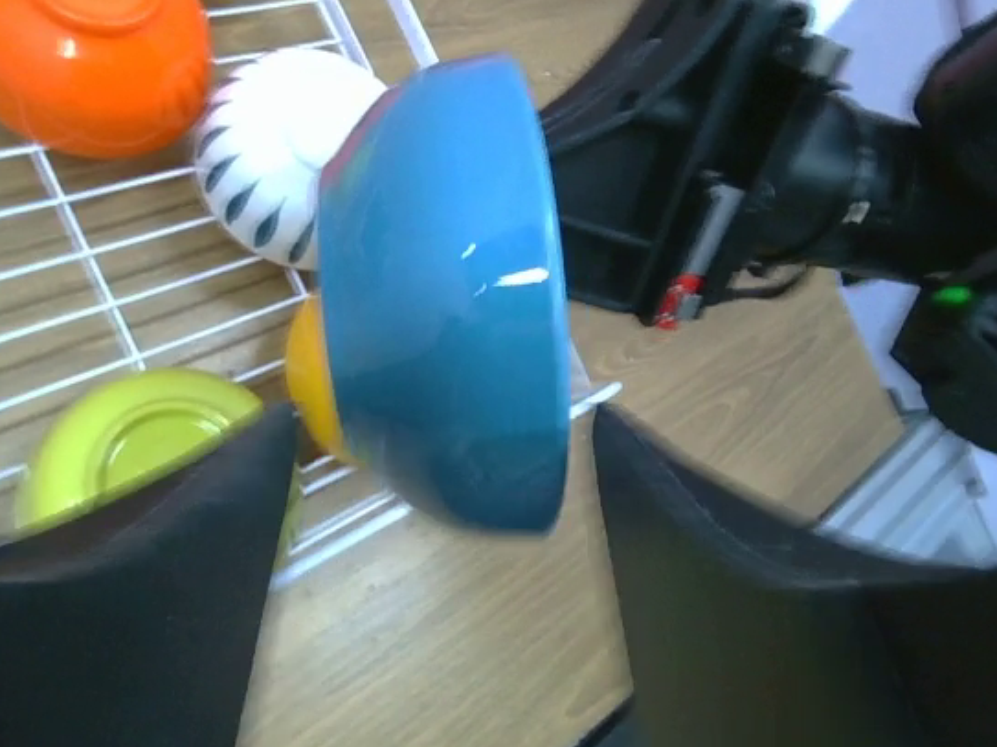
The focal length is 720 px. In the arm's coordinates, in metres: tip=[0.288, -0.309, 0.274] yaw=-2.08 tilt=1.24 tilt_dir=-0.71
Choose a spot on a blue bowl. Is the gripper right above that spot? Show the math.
Blue bowl: pixel (441, 287)
Spot straight below the gripper: (442, 422)
Error right in the image ~ -0.013 m
Error up in the image ~ 0.019 m
Image right, in the arm's axes = (cos(yaw), sin(yaw)) = (cos(-2.08), sin(-2.08)) = (-0.487, -0.873)
Image up, in the arm's axes = (-sin(yaw), cos(yaw)) = (0.873, -0.487)
Move = error right * image right + error up * image up = -0.013 * (-0.487, -0.873) + 0.019 * (0.873, -0.487) = (0.023, 0.002) m
New position = tip + move = (0.288, -0.309) + (0.023, 0.002) = (0.311, -0.307) m
Length of the move = sqrt(0.023**2 + 0.002**2) = 0.023 m
Lined up (within 0.02 m)? 0.023 >= 0.02, so no
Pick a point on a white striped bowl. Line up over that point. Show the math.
White striped bowl: pixel (276, 140)
Spot straight below the gripper: (442, 422)
Error right in the image ~ -0.006 m
Error up in the image ~ 0.152 m
Image right, in the arm's axes = (cos(yaw), sin(yaw)) = (cos(-2.08), sin(-2.08)) = (-0.487, -0.873)
Image up, in the arm's axes = (-sin(yaw), cos(yaw)) = (0.873, -0.487)
Move = error right * image right + error up * image up = -0.006 * (-0.487, -0.873) + 0.152 * (0.873, -0.487) = (0.136, -0.069) m
New position = tip + move = (0.288, -0.309) + (0.136, -0.069) = (0.424, -0.378) m
Length of the move = sqrt(0.136**2 + (-0.069)**2) = 0.153 m
Lined up to begin with (within 0.02 m)? 0.153 >= 0.02, so no
